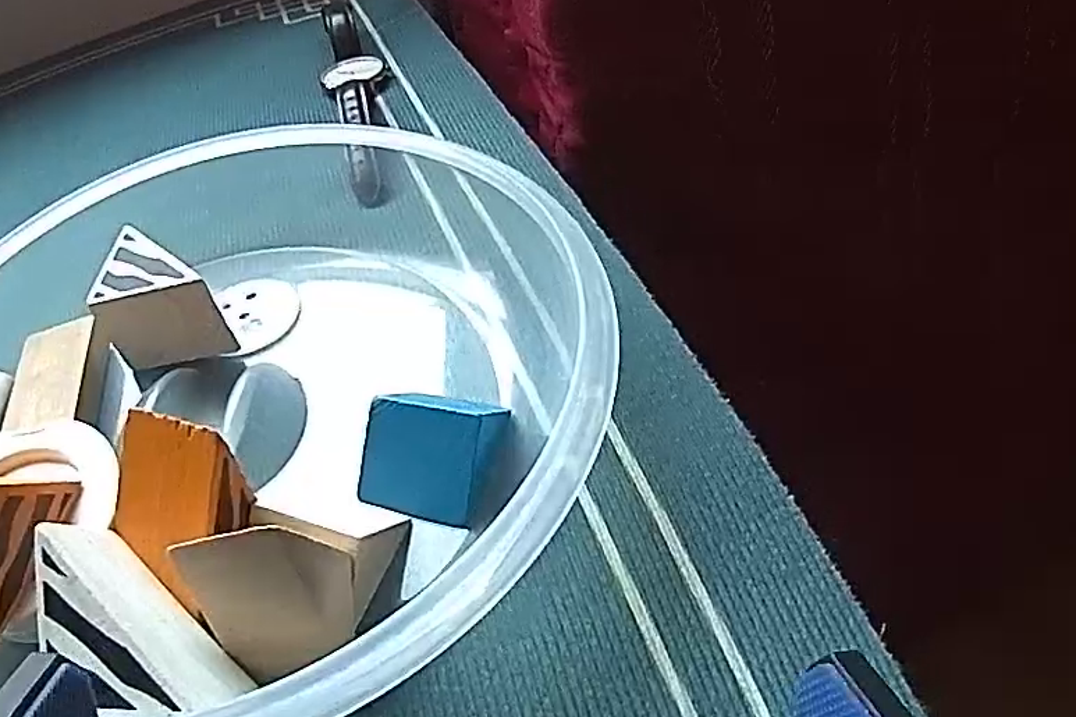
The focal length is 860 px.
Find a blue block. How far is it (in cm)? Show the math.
Position in the image: (426, 458)
Endpoints: (363, 447), (489, 468)
Span in the image = √((489 - 363)² + (468 - 447)²) = 128 px
Physical span ≈ 3.2 cm
Distance from the camera = focal length · physical span / span in the image = 860 · 3.2 / 128 = 21.5 cm
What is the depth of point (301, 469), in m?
0.226
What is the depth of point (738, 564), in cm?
19.0
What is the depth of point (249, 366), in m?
0.255
